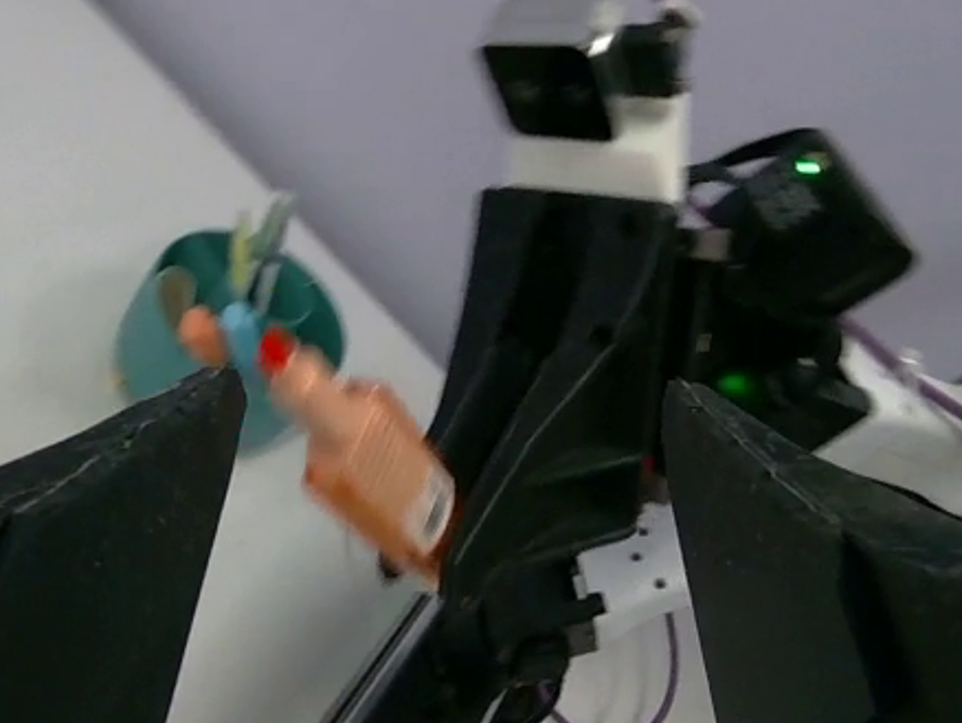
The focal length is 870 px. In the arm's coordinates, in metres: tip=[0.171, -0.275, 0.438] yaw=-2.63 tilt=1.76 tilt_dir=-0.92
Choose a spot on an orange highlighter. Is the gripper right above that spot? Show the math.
Orange highlighter: pixel (376, 473)
Spot straight below the gripper: (344, 501)
Offset right in the picture ≈ 0.006 m
Offset up in the picture ≈ 0.010 m
Picture right, in the arm's axes = (cos(yaw), sin(yaw)) = (cos(-2.63), sin(-2.63)) = (-0.872, -0.490)
Picture up, in the arm's axes = (-sin(yaw), cos(yaw)) = (0.490, -0.872)
Move = offset right * picture right + offset up * picture up = 0.006 * (-0.872, -0.490) + 0.010 * (0.490, -0.872) = (0.000, -0.012) m
New position = tip + move = (0.171, -0.275) + (0.000, -0.012) = (0.171, -0.287) m
Length of the move = sqrt(0.000^2 + (-0.012)^2) = 0.012 m
Lined up (within 0.02 m)? 0.012 < 0.02, so yes
